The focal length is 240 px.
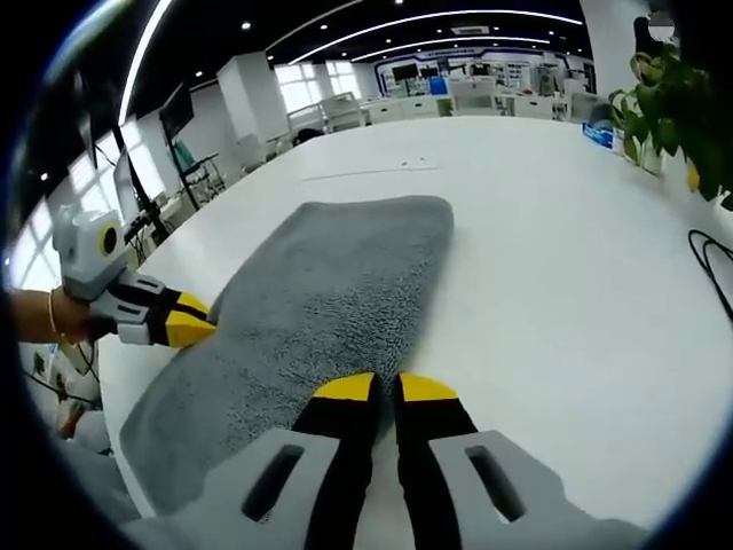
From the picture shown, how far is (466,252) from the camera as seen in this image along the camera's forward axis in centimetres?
19.1

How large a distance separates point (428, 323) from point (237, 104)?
4825mm

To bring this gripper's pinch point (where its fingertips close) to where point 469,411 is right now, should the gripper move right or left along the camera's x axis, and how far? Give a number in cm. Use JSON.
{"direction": "right", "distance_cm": 3.5}

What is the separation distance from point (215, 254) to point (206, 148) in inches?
190.85

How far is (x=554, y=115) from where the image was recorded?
1.579 meters

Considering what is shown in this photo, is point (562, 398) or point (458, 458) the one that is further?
point (562, 398)

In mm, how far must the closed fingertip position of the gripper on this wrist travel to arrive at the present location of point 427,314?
42

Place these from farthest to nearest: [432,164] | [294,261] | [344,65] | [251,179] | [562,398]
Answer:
[344,65], [251,179], [432,164], [294,261], [562,398]

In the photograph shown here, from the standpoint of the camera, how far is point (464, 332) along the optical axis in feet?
0.452

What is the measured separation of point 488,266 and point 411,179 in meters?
0.212

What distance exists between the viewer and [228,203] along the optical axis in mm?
555

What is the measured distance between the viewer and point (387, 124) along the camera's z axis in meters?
0.839

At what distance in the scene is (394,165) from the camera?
0.403 meters

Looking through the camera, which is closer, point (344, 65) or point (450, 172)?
point (450, 172)

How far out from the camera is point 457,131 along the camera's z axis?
0.543m

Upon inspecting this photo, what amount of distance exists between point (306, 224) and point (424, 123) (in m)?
0.696

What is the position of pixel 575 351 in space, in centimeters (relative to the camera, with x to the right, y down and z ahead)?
(11.8, 5.1, 10.2)

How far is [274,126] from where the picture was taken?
355.6cm

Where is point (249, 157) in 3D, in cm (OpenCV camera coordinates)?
(-195.8, -166.0, 300.2)

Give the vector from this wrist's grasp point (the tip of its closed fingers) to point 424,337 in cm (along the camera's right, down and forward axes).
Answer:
(1.7, -1.2, 1.5)

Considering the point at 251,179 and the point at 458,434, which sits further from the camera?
the point at 251,179

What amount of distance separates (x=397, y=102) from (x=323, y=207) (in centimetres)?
272.4

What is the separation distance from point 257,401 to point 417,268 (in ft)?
0.436

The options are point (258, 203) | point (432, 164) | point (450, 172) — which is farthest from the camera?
point (258, 203)

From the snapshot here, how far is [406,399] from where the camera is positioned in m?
0.084

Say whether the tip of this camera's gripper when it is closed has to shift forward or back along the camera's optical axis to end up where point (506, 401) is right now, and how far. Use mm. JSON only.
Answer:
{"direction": "back", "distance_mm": 29}

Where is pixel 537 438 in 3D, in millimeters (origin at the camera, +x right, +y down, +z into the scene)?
(79, 85, 77)
